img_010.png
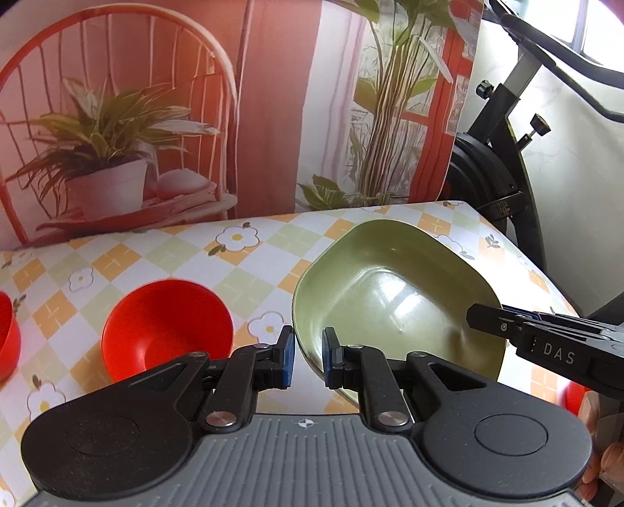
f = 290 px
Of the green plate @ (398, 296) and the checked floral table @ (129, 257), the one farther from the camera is the checked floral table.
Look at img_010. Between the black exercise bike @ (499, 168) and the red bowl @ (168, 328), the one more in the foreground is the red bowl.
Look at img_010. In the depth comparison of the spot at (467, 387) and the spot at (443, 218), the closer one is the spot at (467, 387).
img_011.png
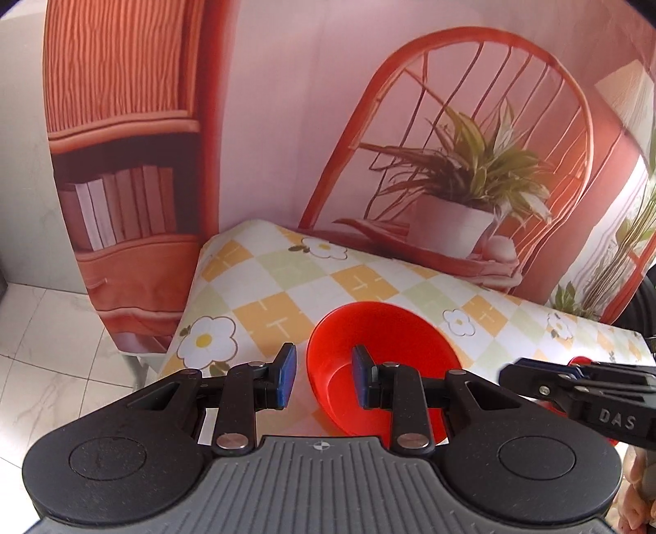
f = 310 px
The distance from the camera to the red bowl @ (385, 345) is 0.23 metres.
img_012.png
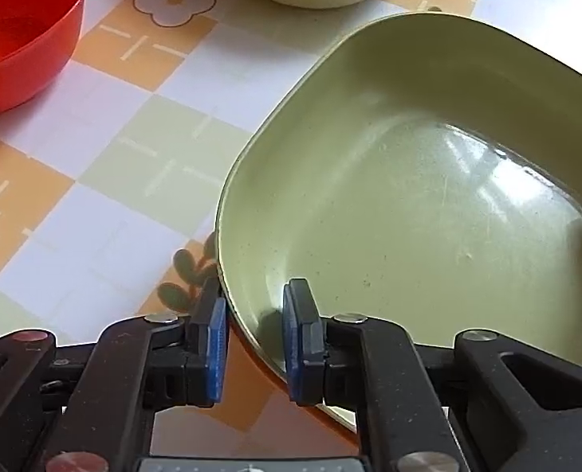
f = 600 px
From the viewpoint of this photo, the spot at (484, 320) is 0.18 metres away.
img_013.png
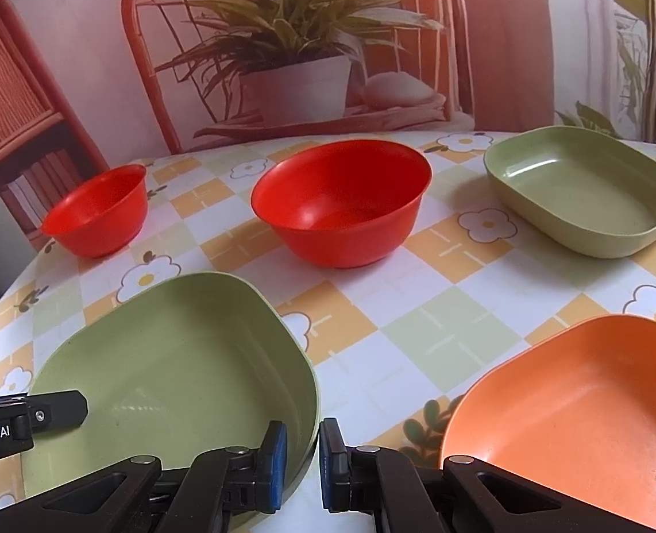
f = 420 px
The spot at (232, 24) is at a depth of 0.46 metres.
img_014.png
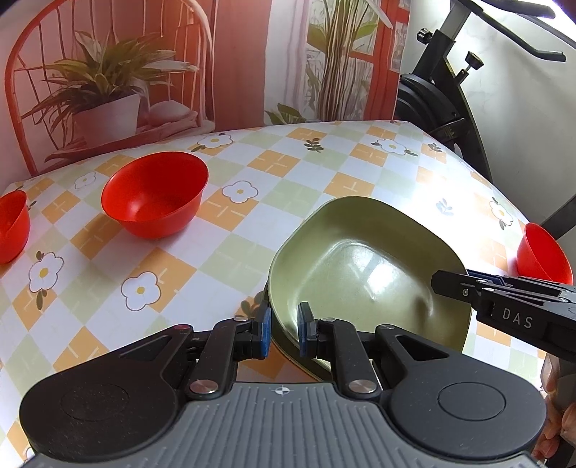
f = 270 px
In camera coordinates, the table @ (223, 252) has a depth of 0.26 metres.
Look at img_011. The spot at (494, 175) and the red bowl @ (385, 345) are 0.29 metres apart.
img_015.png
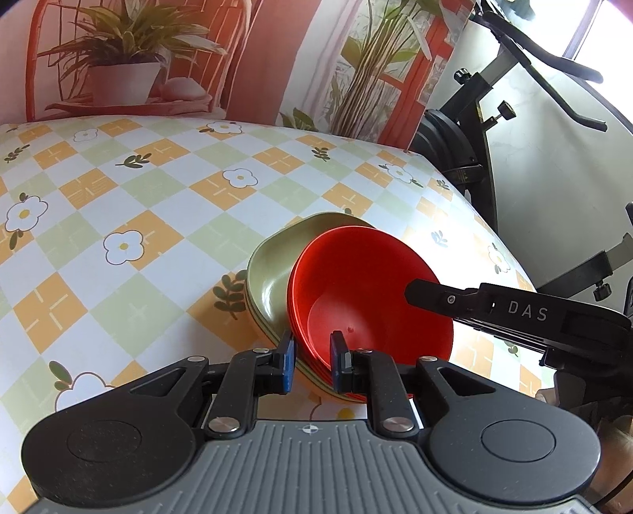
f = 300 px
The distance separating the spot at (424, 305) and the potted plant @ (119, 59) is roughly 0.58 metres.
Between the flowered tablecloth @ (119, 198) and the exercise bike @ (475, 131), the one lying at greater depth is the exercise bike.
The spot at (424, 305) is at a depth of 0.17 metres.
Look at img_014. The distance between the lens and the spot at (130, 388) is 0.05 metres.
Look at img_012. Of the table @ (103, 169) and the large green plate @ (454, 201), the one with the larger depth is the table.
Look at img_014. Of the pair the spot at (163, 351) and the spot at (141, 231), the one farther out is the spot at (141, 231).
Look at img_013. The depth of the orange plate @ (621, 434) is 0.15 metres.
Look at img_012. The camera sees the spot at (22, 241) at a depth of 0.22 metres.
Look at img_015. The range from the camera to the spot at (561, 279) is 0.54 metres.
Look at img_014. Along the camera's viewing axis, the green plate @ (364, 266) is 0.20 metres out.
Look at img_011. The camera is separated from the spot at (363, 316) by 0.22 metres.
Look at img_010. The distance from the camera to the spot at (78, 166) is 0.32 metres.
